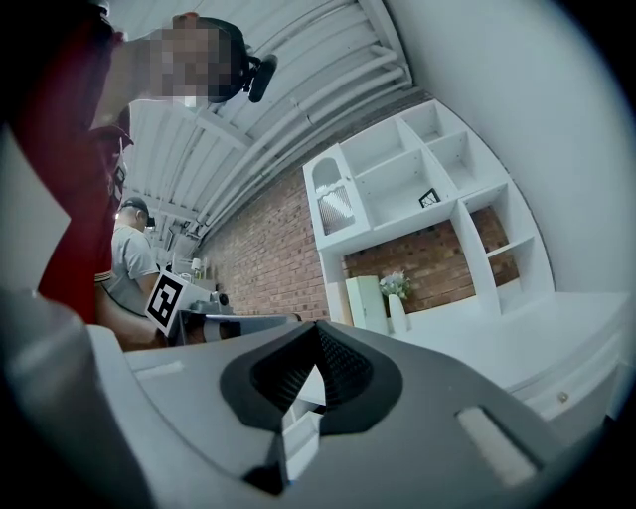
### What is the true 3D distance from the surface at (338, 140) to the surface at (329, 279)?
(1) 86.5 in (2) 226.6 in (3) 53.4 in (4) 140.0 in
3

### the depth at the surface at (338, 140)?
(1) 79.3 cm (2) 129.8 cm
2

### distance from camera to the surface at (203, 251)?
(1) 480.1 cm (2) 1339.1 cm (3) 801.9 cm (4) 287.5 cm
4

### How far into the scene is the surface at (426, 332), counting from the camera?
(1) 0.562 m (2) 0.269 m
1

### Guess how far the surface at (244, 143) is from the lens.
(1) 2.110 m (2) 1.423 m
2

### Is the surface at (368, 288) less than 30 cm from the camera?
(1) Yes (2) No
2

